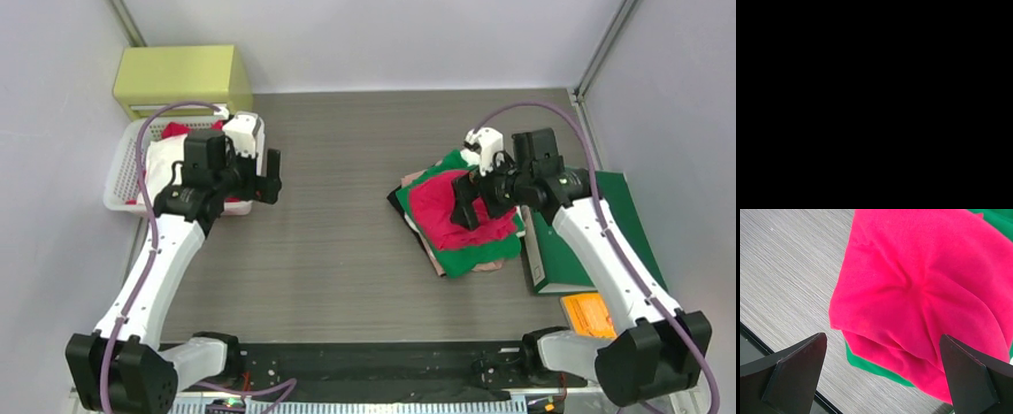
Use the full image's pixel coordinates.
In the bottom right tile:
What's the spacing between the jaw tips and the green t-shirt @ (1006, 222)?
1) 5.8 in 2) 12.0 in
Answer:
1) 5.8 in
